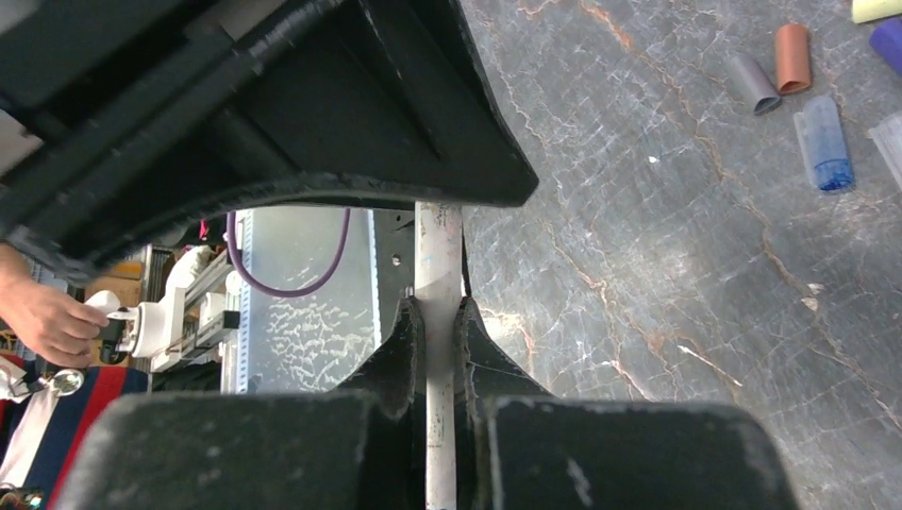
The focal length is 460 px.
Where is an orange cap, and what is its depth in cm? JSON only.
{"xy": [790, 39], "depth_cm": 21.9}
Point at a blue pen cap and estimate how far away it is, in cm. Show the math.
Location: (818, 128)
Endpoints: (812, 99), (834, 191)
Apparent span = √((834 - 812)² + (191 - 99)²) = 95 px
Real span ≈ 4.4 cm
Depth = focal length × real span / apparent span = 460 × 4.4 / 95 = 21.3 cm
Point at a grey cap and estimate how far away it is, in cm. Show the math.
Location: (753, 84)
Endpoints: (734, 55), (769, 111)
Apparent span = √((769 - 734)² + (111 - 55)²) = 66 px
Real span ≈ 3.4 cm
Depth = focal length × real span / apparent span = 460 × 3.4 / 66 = 23.7 cm
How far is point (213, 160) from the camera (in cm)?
8.8
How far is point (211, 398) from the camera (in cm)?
3.4
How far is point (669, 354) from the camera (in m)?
0.248
